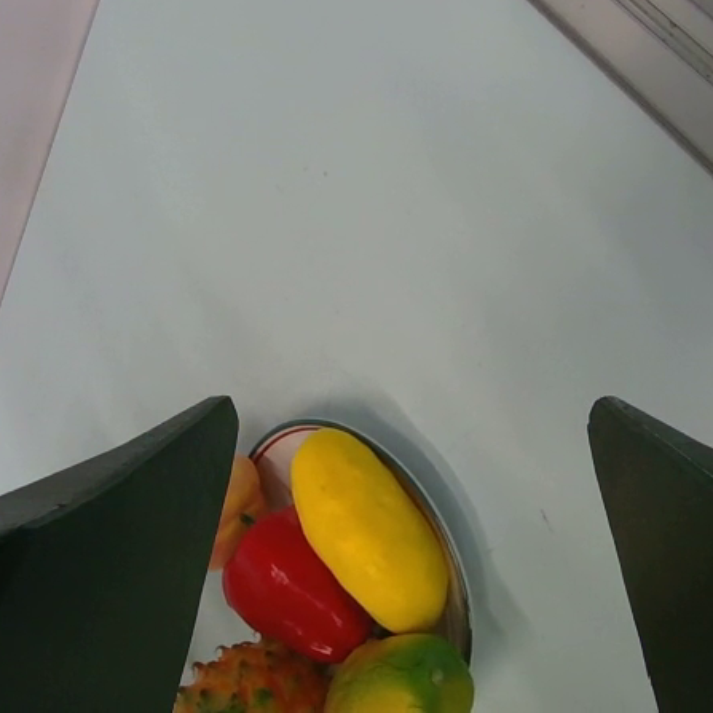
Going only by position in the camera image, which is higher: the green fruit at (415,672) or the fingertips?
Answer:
the fingertips
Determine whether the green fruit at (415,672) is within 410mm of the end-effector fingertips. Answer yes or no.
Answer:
yes
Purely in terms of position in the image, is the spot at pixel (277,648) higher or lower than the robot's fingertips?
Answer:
lower
